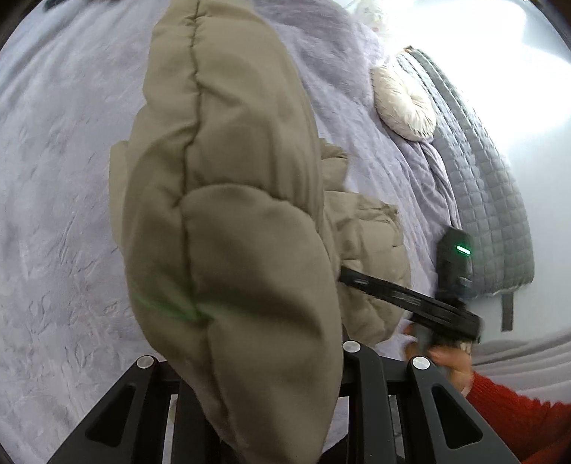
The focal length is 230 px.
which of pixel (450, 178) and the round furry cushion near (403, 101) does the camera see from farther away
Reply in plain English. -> Between pixel (450, 178) and the round furry cushion near (403, 101), the object deeper in the scene is pixel (450, 178).
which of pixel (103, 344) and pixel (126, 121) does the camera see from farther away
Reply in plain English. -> Between pixel (103, 344) and pixel (126, 121), the object deeper in the scene is pixel (126, 121).
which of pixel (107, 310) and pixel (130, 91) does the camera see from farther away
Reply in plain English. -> Between pixel (107, 310) and pixel (130, 91), the object deeper in the scene is pixel (130, 91).
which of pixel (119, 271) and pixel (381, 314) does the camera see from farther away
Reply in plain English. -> Between pixel (119, 271) and pixel (381, 314), the object deeper in the scene is pixel (381, 314).
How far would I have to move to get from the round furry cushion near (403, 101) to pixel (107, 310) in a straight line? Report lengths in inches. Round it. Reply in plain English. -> A straight line from the round furry cushion near (403, 101) to pixel (107, 310) would be 42 inches long.
